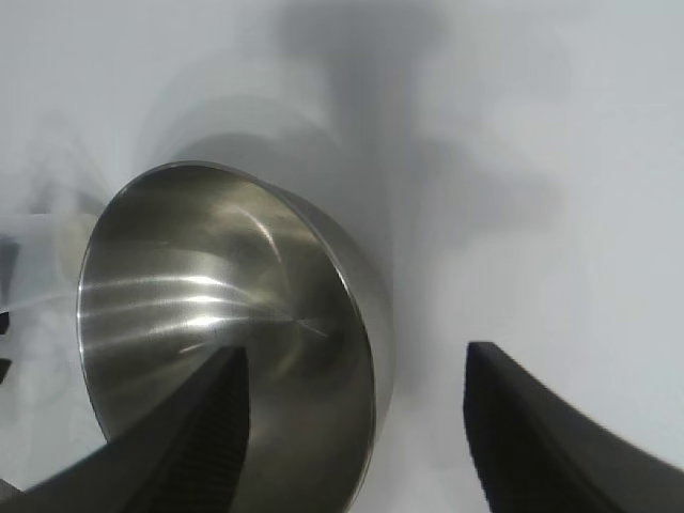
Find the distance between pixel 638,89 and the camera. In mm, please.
Pixel 638,89 sits about 178 mm away.
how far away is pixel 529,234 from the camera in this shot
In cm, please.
Roughly 19.3 cm.
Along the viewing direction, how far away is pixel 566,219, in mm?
Its depth is about 188 mm.
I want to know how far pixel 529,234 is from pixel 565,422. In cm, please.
That's roughly 11.7 cm.
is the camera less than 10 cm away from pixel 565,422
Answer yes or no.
yes
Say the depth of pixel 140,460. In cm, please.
The camera is 7.6 cm from pixel 140,460.
